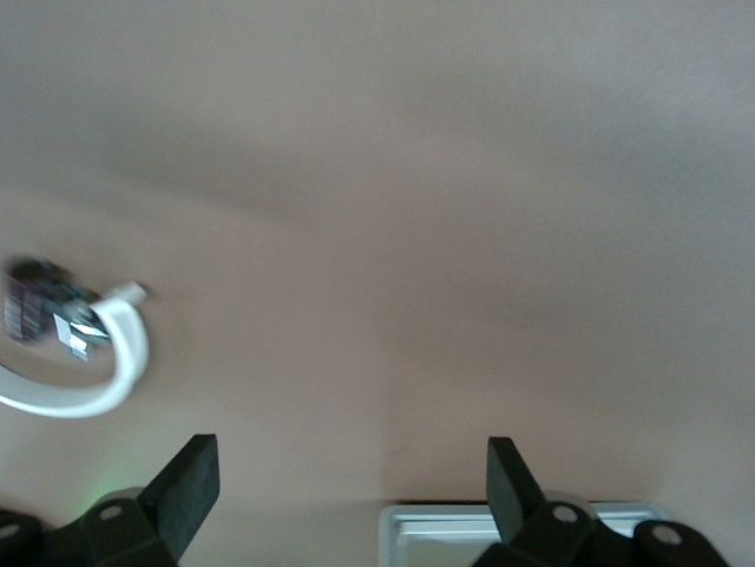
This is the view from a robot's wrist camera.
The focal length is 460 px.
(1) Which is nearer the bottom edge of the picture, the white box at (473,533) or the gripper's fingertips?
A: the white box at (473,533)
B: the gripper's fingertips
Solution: A
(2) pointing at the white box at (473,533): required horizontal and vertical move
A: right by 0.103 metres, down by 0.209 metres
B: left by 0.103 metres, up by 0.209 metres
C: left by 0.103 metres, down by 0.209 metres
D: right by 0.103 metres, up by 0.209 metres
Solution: A
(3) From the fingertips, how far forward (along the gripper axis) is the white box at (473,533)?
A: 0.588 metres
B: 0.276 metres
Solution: B
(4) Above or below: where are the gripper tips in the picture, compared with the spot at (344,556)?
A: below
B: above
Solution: B
